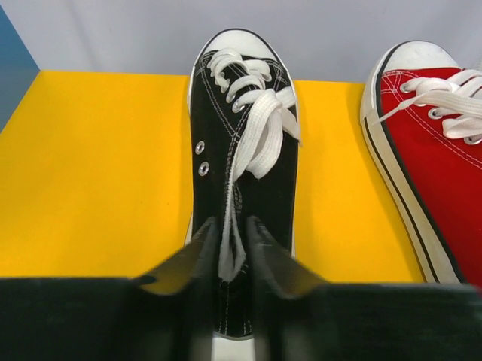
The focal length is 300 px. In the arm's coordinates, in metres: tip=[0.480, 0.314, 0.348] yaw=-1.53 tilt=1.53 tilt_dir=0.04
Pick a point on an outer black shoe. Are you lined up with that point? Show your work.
Outer black shoe: pixel (242, 98)
Going straight down, the gripper lands at: (233, 222)
Gap right in the picture ≈ 0.004 m
Gap up in the picture ≈ 0.069 m
Picture right, in the arm's axes = (cos(yaw), sin(yaw)) = (cos(-1.53), sin(-1.53)) = (0.041, -0.999)
Picture up, in the arm's axes = (-sin(yaw), cos(yaw)) = (0.999, 0.041)
Move = gap right × picture right + gap up × picture up = 0.004 × (0.041, -0.999) + 0.069 × (0.999, 0.041) = (0.069, -0.001) m
Target = tip + move = (0.480, 0.314) + (0.069, -0.001) = (0.549, 0.313) m
Distance to move = √(0.069² + (-0.001)²) = 0.069 m
Lined up (within 0.02 m)? 0.069 ≥ 0.02, so no
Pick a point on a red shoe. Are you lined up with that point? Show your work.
Red shoe: pixel (420, 116)
Going straight down, the gripper lands at: (233, 222)
Gap right in the picture ≈ 0.137 m
Gap up in the picture ≈ 0.097 m
Picture right, in the arm's axes = (cos(yaw), sin(yaw)) = (cos(-1.53), sin(-1.53)) = (0.041, -0.999)
Picture up, in the arm's axes = (-sin(yaw), cos(yaw)) = (0.999, 0.041)
Move = gap right × picture right + gap up × picture up = 0.137 × (0.041, -0.999) + 0.097 × (0.999, 0.041) = (0.103, -0.133) m
Target = tip + move = (0.480, 0.314) + (0.103, -0.133) = (0.583, 0.181) m
Distance to move = √(0.103² + (-0.133)²) = 0.168 m
Lined up (within 0.02 m)? 0.168 ≥ 0.02, so no
